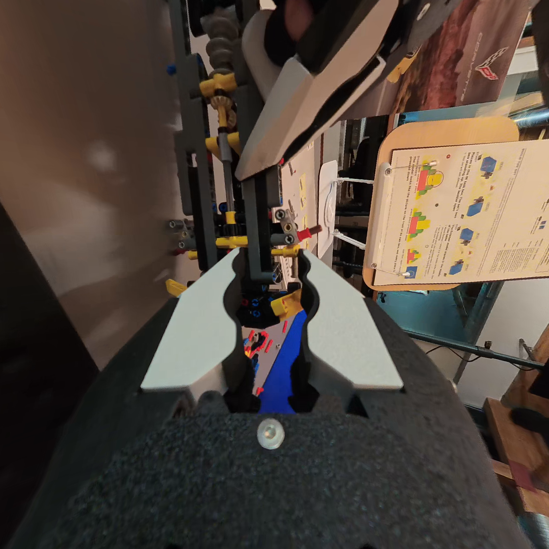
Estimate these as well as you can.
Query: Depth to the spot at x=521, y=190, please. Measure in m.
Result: 0.443 m from the camera.
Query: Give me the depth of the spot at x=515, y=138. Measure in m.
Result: Its depth is about 0.405 m.
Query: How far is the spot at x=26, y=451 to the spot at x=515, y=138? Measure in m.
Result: They're about 0.693 m apart.
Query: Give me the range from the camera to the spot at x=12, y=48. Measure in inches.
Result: The camera is 3.8 in from the spot at x=12, y=48.
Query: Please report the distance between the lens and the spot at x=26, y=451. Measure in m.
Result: Looks like 0.105 m.
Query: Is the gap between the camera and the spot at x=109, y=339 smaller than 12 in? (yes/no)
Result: yes
